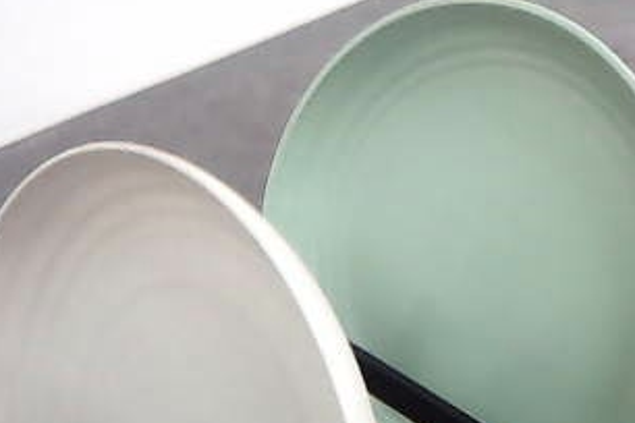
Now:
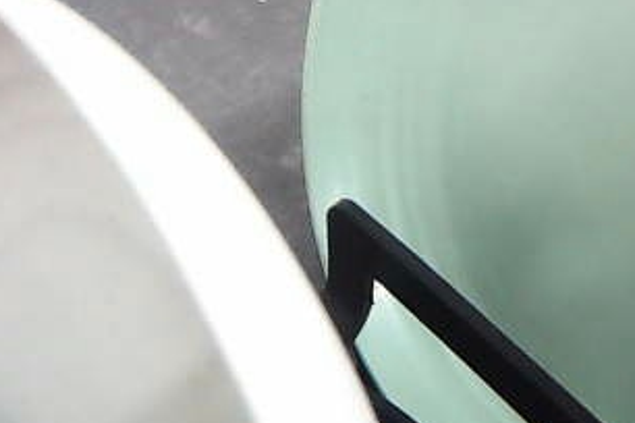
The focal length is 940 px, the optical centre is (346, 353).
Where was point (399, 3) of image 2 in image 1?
[318, 200]
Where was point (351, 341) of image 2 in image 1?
hidden
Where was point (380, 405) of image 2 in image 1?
out of view
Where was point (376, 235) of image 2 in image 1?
hidden
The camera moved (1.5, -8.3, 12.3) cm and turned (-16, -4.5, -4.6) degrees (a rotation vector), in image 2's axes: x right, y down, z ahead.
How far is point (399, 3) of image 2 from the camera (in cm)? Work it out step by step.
In image 1: (318, 200)
Lens distortion: small
Without the rotation = (318, 200) rotated by (16, 4.5, 4.6) degrees = (418, -89)
Shift in y = -89 - 3 = -92 px
Pixels from centre = -89 - 353 = -442 px
Depth = (focal length * move down - pixels from centre * move ahead) / shift = (940 * (-8.3) - (-442) * 12.3) / (-92) = (-7802 - (-5436.6)) / (-92) = -2365.4 / (-92) = 25.7 cm
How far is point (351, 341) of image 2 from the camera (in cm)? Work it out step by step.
In image 1: hidden, so can't triangulate
Estimated depth: about 27.5 cm
